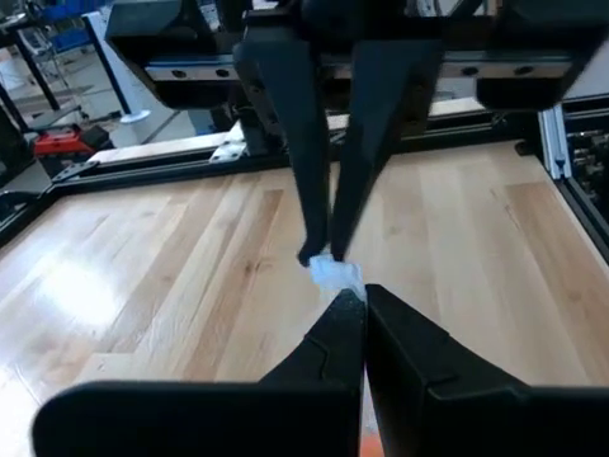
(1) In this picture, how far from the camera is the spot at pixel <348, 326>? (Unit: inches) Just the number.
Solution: 3.1
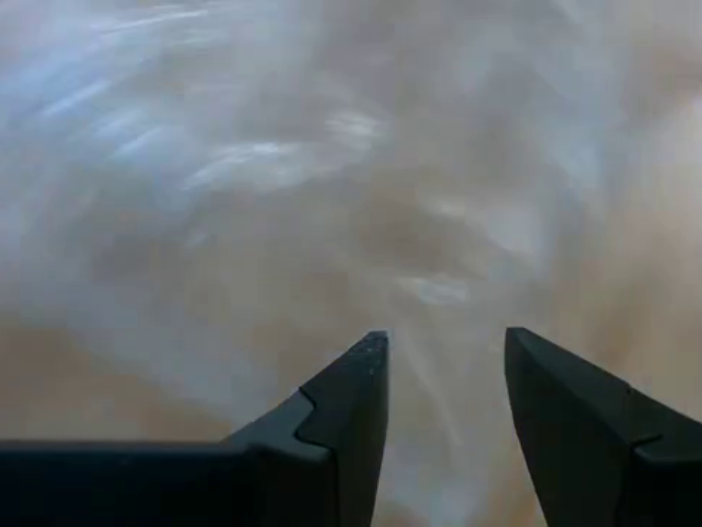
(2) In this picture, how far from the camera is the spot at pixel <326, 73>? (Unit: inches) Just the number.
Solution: 6.3
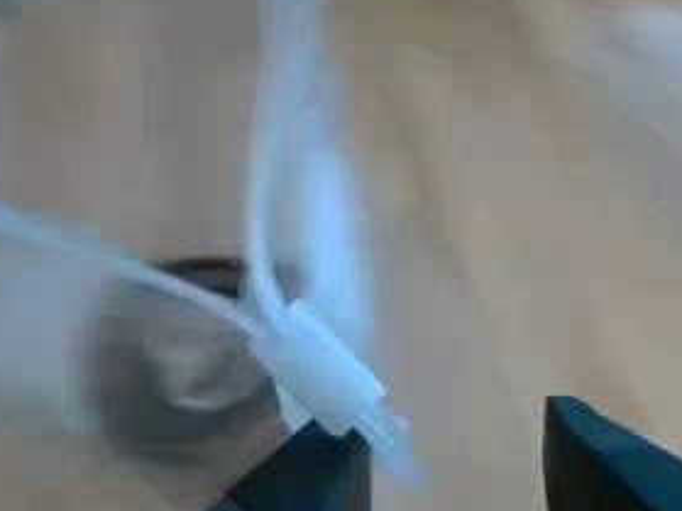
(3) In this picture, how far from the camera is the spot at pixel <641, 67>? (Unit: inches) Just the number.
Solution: 15.6
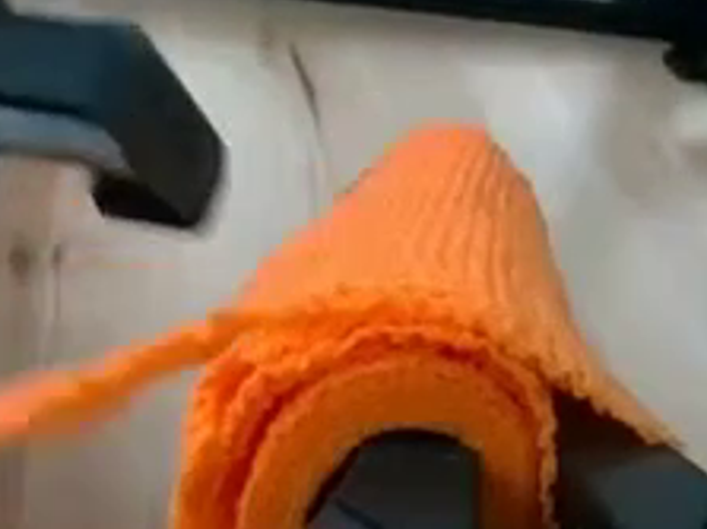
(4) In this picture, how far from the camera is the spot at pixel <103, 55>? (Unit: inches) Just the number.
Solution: 7.1
